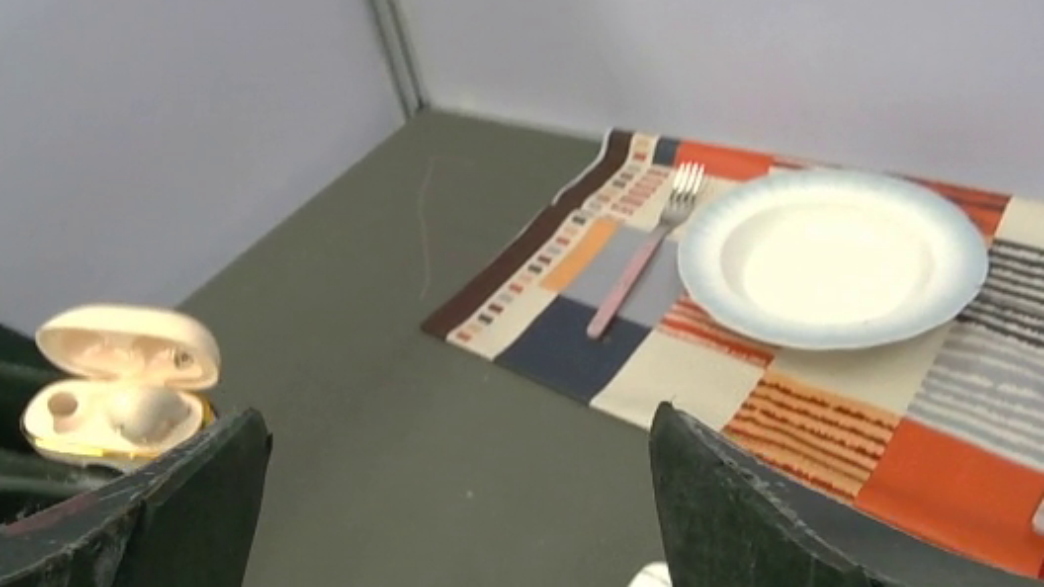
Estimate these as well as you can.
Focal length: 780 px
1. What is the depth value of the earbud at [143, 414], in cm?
Close to 20.3cm.
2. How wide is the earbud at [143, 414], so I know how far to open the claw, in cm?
1.6cm wide.
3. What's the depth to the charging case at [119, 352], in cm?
Around 21.2cm.
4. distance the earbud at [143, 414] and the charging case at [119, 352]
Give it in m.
Around 0.021m, point to point.
